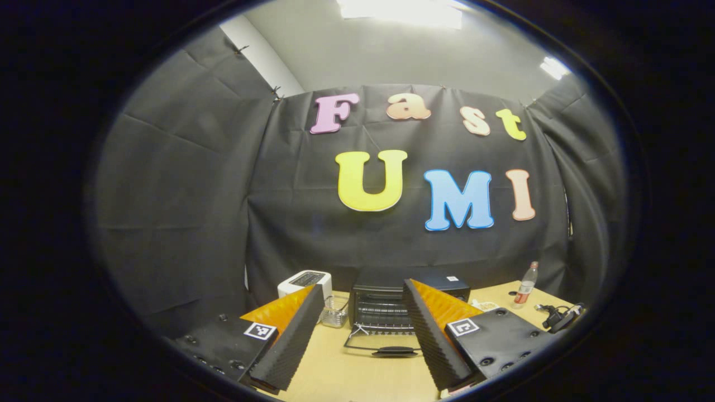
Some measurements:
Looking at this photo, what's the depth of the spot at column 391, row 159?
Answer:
about 79.1 centimeters
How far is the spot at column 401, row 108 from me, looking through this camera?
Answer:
about 88.1 centimeters
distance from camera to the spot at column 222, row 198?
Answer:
about 68.8 centimeters
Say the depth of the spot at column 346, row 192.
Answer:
about 79.2 centimeters
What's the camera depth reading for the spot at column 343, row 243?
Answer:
about 75.6 centimeters
